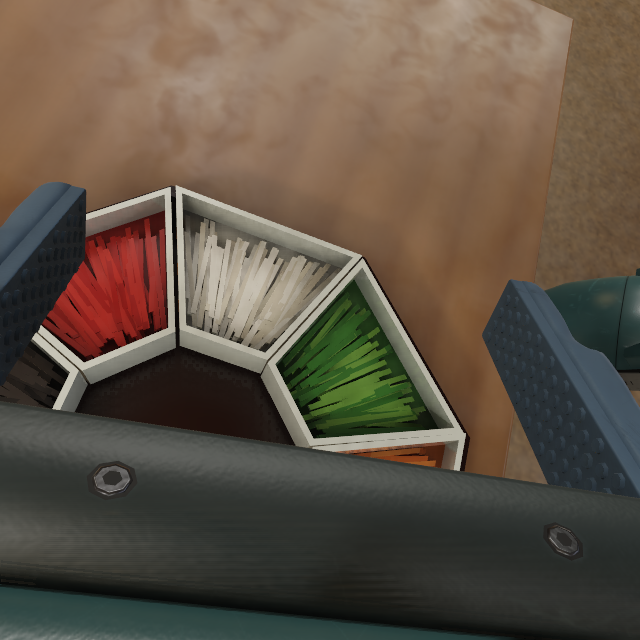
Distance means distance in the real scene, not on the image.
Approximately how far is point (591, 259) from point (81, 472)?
1556 mm

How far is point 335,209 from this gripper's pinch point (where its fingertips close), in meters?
0.220

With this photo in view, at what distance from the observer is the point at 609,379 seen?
4.82 inches

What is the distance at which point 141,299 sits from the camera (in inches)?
11.04

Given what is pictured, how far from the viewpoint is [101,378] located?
0.275 metres

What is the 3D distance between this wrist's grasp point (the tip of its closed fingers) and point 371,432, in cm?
15.2

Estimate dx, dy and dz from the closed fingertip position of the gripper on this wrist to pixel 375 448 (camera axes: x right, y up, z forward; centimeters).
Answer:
(3.1, -7.5, 12.1)

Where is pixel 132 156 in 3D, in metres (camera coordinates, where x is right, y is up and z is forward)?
(-0.113, 0.099, 0.344)

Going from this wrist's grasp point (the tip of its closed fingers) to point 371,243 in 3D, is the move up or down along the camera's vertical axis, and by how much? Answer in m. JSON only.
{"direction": "up", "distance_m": 0.035}

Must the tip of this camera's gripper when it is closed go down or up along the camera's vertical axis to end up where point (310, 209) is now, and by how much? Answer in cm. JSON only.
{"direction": "up", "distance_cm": 5.6}

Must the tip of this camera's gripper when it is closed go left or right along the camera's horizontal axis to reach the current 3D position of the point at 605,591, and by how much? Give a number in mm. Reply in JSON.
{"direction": "right", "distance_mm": 35}

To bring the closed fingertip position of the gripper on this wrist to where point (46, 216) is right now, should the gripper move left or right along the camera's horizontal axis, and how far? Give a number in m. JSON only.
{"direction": "left", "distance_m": 0.054}

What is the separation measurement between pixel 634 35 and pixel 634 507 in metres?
2.148

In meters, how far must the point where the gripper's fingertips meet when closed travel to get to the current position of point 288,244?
0.160

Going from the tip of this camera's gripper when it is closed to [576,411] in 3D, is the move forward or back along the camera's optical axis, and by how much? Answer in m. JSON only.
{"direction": "back", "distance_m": 0.037}

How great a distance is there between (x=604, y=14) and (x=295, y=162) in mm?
1878

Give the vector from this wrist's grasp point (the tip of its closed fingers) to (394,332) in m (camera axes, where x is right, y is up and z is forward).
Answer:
(0.044, -0.020, 0.146)

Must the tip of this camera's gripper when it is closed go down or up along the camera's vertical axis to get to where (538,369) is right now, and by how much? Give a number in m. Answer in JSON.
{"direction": "down", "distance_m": 0.025}

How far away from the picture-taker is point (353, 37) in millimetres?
418

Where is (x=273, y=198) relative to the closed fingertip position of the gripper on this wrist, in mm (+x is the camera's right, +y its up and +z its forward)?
(-24, 62, 204)
